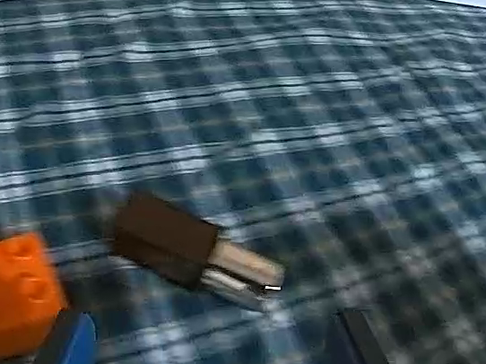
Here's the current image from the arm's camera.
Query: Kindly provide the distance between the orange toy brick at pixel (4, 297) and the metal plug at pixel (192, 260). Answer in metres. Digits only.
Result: 0.061
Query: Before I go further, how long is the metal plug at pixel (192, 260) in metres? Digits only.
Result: 0.061
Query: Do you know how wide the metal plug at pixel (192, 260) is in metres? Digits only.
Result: 0.024
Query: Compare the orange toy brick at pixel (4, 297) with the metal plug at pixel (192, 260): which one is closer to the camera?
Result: orange toy brick
